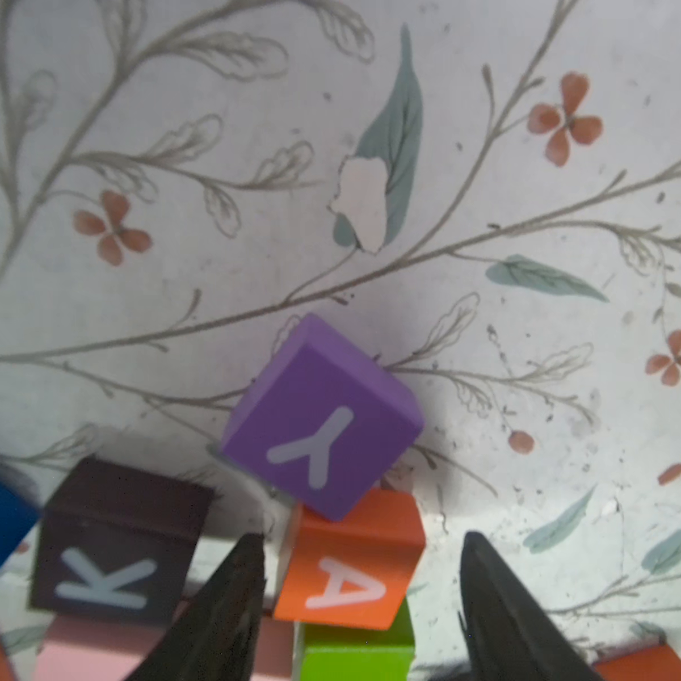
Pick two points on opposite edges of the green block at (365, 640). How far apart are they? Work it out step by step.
Actual size ≈ 3.0 cm
Edges: (301, 640), (413, 640)
Apparent size = 413 − 301 = 112 px
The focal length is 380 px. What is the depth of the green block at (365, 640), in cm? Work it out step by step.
Distance from the camera = focal length × actual size ÷ apparent size = 380 × 3.0 ÷ 112 = 10.2 cm
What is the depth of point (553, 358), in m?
0.095
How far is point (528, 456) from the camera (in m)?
0.105
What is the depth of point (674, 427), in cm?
10.7
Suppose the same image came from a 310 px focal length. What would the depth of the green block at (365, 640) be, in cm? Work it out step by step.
Distance from the camera = focal length × actual size ÷ apparent size = 310 × 3.0 ÷ 112 = 8.3 cm
